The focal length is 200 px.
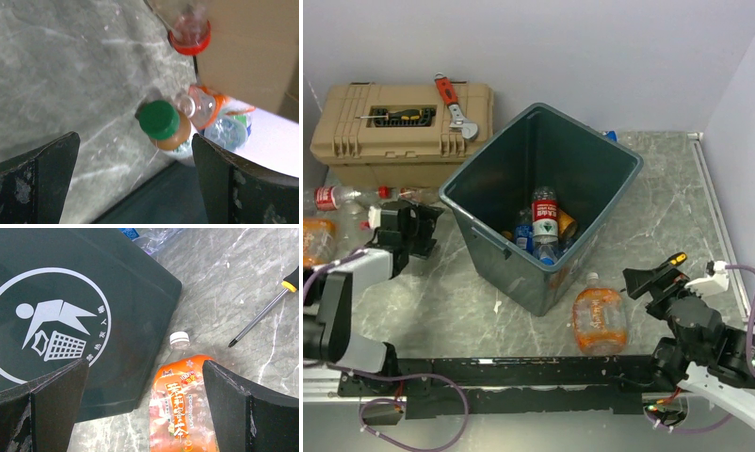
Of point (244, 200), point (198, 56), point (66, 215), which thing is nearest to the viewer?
point (244, 200)

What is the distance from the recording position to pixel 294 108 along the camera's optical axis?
8.75 inches

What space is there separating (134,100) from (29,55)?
113 millimetres

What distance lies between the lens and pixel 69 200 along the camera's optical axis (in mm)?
191

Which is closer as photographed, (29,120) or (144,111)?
(29,120)

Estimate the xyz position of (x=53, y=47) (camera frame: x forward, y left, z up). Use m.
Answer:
(0.127, 0.062, 0.042)

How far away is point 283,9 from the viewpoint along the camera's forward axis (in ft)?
0.519

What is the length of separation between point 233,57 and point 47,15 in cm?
19.0

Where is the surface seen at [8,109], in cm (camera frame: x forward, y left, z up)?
(11.9, 8.6, 0.2)

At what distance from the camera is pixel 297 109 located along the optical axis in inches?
8.67

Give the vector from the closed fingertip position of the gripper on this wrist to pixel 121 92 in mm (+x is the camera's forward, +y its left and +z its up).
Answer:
(44, 16, 37)

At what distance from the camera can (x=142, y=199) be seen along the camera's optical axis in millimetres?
273

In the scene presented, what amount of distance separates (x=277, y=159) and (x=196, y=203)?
25.09 inches

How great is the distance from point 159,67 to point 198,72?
88 mm

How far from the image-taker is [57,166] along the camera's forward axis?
11.2 centimetres

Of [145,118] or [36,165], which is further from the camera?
[145,118]

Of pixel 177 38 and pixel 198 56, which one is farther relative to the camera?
pixel 198 56

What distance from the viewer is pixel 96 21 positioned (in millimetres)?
144

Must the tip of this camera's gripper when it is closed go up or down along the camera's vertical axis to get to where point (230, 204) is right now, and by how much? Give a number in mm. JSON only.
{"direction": "down", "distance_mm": 20}

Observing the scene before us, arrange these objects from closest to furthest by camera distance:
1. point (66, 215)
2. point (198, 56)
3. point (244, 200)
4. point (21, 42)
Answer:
point (244, 200)
point (21, 42)
point (66, 215)
point (198, 56)

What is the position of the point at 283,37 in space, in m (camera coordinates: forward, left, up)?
(0.174, -0.114, 0.063)

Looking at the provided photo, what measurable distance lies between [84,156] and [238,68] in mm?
192

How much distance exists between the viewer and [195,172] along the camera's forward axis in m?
0.330

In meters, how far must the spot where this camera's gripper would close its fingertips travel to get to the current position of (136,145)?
0.105

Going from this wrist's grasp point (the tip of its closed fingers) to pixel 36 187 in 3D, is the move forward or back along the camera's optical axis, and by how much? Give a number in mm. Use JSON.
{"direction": "back", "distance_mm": 60}

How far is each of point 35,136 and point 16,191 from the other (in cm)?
7.3

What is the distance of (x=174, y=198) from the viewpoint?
0.969ft
